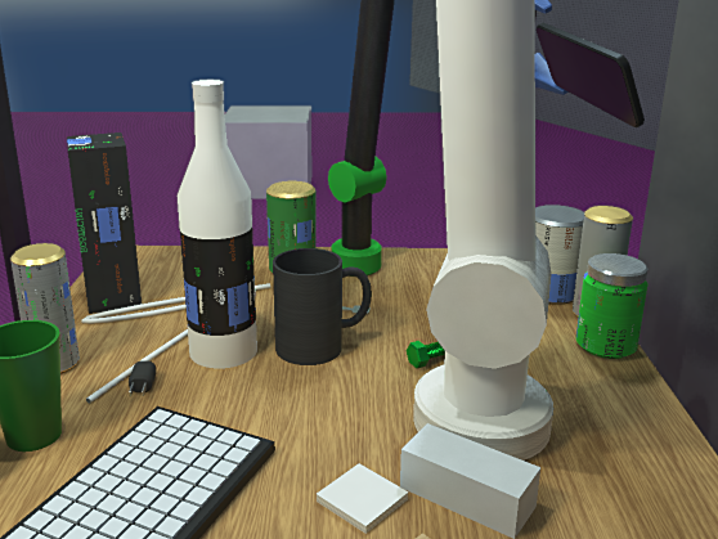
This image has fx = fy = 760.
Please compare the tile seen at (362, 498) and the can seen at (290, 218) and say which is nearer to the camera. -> tile
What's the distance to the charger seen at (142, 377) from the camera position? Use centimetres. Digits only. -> 76.6
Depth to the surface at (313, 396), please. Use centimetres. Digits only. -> 77.6
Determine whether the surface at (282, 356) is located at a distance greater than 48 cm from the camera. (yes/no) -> yes
